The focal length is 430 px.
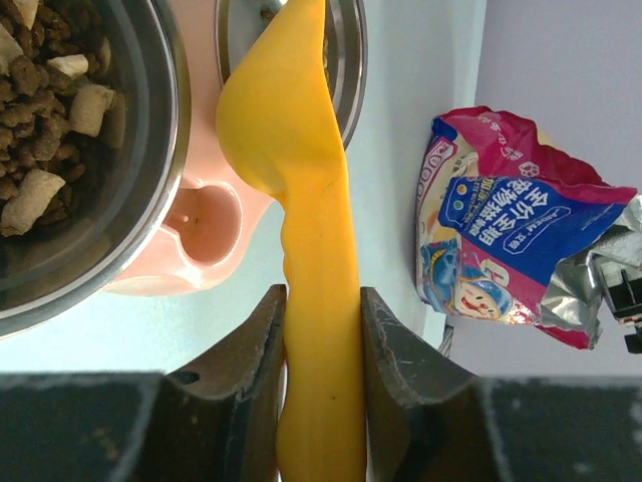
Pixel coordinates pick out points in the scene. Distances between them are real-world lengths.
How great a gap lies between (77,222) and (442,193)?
44.1 centimetres

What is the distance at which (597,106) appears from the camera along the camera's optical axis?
2.455 ft

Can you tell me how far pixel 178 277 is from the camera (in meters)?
0.180

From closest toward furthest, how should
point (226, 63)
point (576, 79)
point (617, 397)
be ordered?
1. point (617, 397)
2. point (226, 63)
3. point (576, 79)

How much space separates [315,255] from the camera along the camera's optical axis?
0.417ft

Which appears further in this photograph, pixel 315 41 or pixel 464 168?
pixel 464 168

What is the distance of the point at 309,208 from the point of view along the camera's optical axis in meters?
0.135

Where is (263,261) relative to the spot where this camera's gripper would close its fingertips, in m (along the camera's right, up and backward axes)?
(-0.044, 0.003, -0.166)

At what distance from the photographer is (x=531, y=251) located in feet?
1.268

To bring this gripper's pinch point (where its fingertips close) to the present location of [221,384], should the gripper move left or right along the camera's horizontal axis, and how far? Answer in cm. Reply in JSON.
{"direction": "left", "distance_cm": 1.8}

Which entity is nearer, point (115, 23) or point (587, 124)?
point (115, 23)

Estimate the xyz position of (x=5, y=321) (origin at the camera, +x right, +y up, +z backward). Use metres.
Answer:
(-0.089, -0.023, -0.124)

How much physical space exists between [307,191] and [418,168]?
1.515 feet

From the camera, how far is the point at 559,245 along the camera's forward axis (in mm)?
370

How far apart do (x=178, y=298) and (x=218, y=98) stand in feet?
0.405

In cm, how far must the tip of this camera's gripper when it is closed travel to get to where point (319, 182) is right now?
3.8

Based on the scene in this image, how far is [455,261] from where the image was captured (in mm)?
485

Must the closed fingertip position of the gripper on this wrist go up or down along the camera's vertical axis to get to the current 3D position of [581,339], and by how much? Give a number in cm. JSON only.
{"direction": "down", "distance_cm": 9.0}

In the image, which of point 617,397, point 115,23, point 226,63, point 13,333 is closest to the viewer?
point 617,397

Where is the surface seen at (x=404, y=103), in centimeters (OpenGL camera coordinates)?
(9.6, 15.7, -49.0)

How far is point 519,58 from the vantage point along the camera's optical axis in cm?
79.2

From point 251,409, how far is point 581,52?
893 millimetres

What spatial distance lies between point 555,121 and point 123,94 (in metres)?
0.826

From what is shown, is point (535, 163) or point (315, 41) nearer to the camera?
point (315, 41)

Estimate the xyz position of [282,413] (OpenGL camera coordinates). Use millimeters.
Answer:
(-10, -44, -109)

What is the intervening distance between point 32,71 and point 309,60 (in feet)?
0.276

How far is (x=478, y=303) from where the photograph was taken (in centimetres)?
48.0
